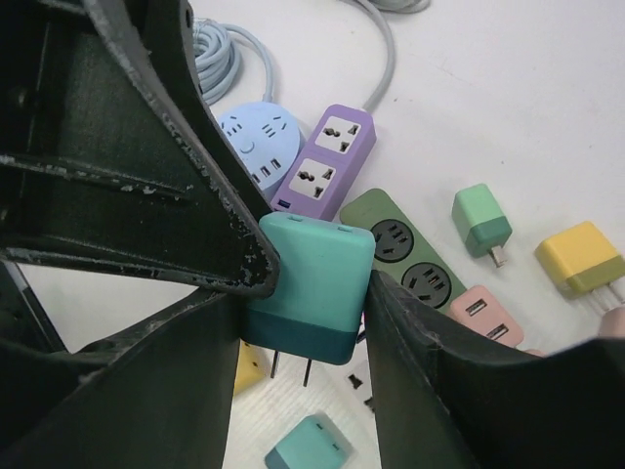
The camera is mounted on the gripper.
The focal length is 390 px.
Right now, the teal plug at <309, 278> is 26 millimeters from the gripper tips.
